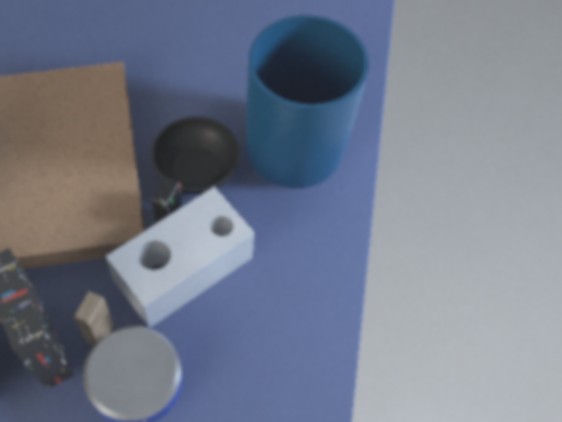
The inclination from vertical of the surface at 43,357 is 0 deg.
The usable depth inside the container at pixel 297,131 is 13 centimetres.
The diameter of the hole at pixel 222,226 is 2 centimetres.
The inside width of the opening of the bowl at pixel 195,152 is 8 centimetres.
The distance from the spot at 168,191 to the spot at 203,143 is 11 centimetres.
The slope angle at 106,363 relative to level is 0 deg.
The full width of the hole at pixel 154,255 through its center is 3 centimetres.
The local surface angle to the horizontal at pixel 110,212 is 0 deg.
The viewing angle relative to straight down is 31 deg.
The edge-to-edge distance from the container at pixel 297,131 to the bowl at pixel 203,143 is 1 centimetre.
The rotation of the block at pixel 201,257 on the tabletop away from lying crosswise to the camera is 39 deg.
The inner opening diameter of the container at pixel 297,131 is 10 centimetres.
